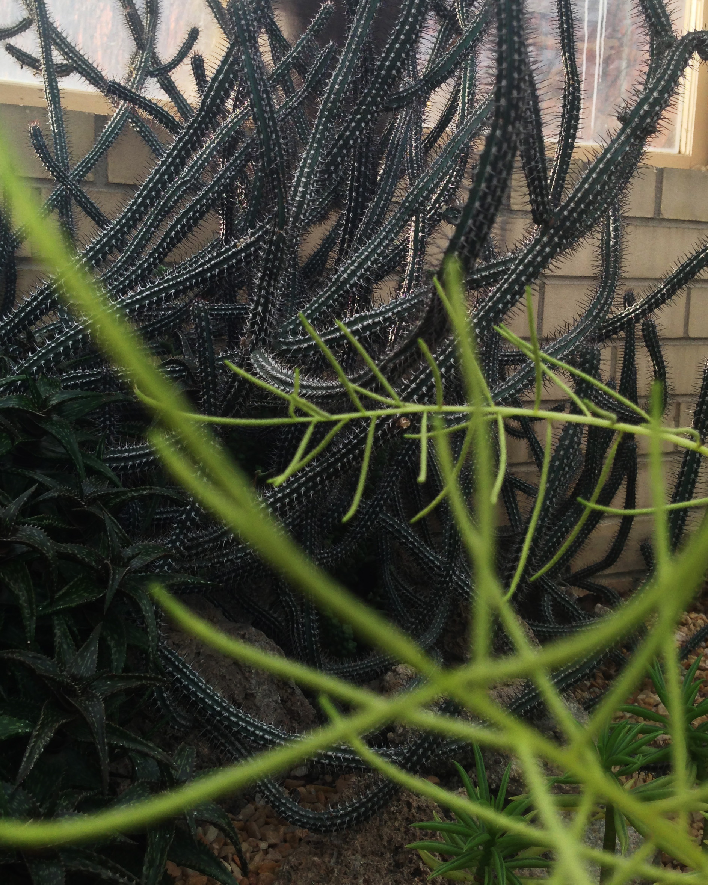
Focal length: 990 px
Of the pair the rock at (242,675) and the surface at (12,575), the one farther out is the rock at (242,675).
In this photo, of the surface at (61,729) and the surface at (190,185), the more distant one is the surface at (190,185).
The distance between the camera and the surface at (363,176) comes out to 109.9 cm.
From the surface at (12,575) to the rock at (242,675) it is 34.8 cm.
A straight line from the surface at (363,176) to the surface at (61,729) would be 66.4 cm long.
